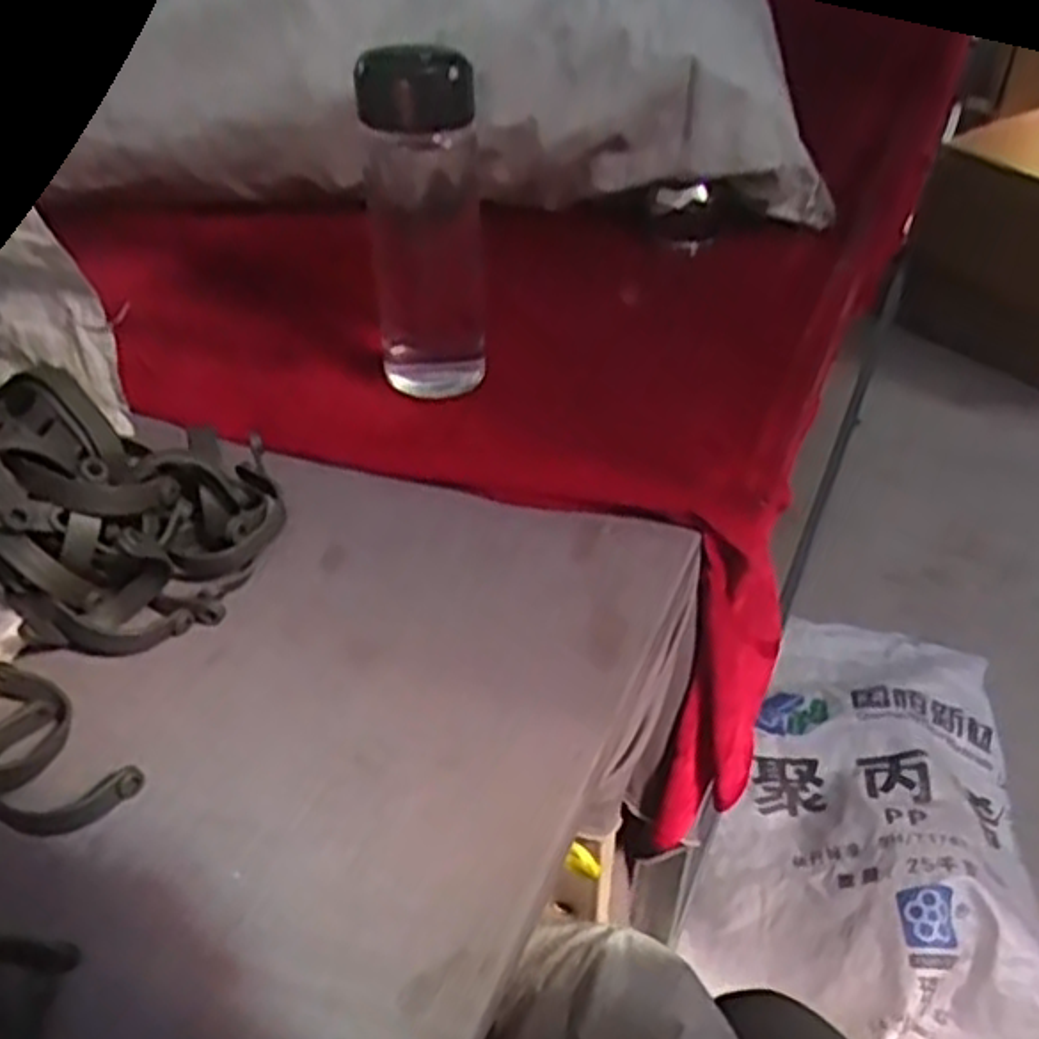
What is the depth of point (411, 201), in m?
0.656
